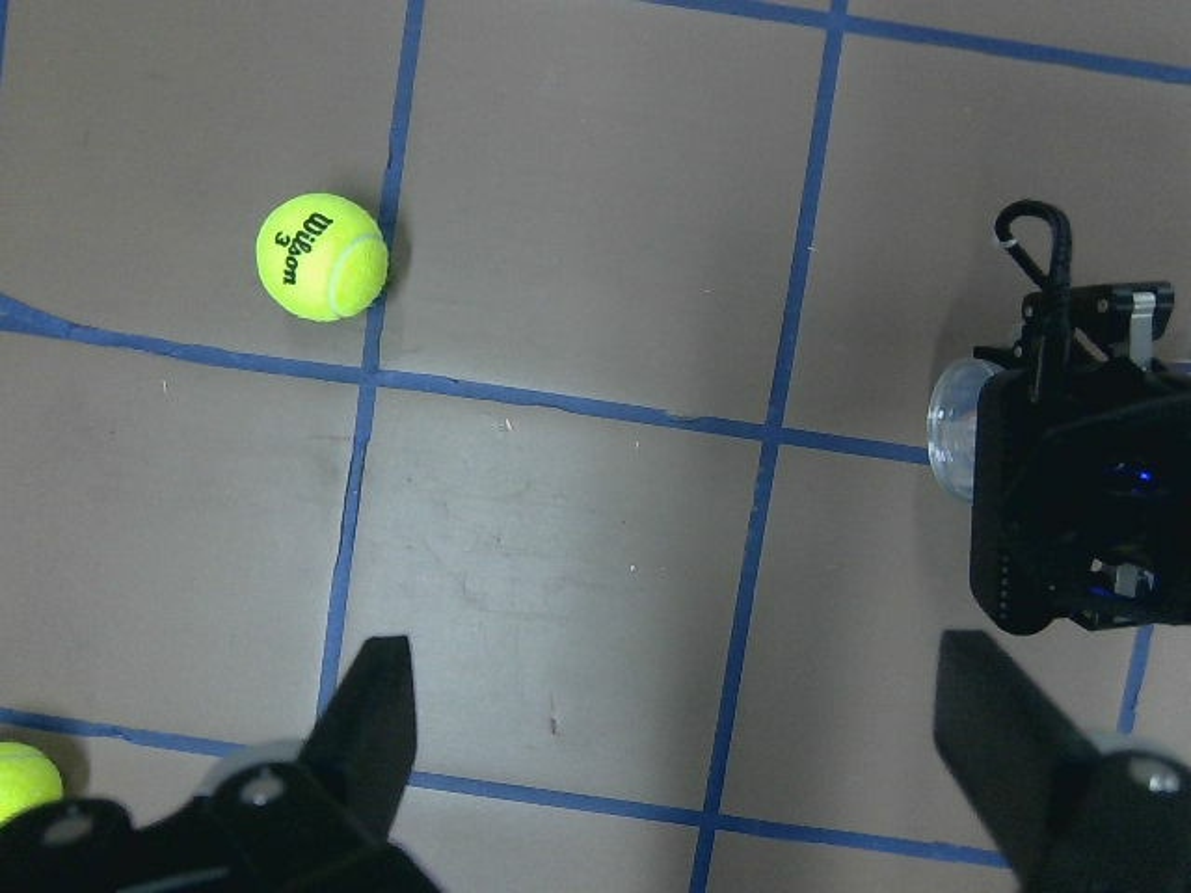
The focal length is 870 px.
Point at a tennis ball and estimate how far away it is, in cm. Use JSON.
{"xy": [321, 257], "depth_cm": 43.7}
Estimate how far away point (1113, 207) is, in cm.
49.7
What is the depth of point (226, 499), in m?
0.51
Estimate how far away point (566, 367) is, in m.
0.50
